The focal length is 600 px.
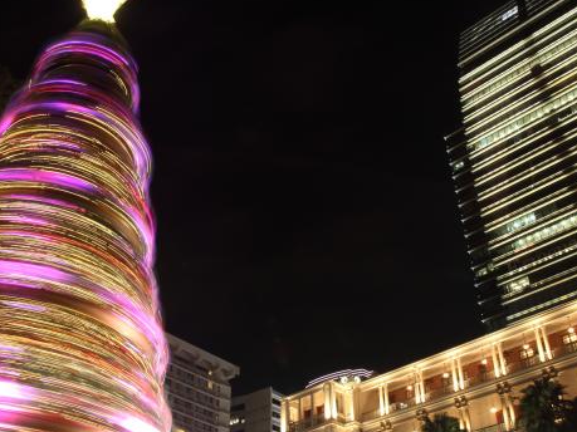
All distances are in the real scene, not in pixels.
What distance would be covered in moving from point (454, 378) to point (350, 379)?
1109 cm

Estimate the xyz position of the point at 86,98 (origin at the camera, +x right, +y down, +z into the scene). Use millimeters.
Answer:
(-2021, -1166, 5906)

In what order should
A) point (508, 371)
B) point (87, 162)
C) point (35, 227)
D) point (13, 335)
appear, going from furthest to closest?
1. point (508, 371)
2. point (87, 162)
3. point (35, 227)
4. point (13, 335)

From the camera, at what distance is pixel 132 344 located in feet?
14.0

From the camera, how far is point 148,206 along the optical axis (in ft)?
19.3

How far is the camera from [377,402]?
57947mm

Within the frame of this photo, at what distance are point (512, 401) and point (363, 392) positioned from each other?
1542 centimetres

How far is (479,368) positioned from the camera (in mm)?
53526

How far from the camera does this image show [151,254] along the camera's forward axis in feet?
18.0

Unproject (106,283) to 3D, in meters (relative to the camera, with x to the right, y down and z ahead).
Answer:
(-1.36, 0.50, 4.35)

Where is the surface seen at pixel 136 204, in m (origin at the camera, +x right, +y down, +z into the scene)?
(-1.41, -0.11, 5.45)

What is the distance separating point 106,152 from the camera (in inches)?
214

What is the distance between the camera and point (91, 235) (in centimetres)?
453

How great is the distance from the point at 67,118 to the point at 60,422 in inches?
124

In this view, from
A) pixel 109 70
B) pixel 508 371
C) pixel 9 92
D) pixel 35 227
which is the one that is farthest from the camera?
pixel 508 371

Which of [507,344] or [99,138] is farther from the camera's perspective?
[507,344]

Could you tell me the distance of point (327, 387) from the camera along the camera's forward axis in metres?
58.1

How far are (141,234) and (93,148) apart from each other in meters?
0.90

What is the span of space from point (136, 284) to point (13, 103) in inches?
107

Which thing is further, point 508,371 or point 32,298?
point 508,371

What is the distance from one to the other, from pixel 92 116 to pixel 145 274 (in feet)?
5.78

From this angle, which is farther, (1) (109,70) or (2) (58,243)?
(1) (109,70)

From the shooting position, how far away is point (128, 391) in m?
3.96
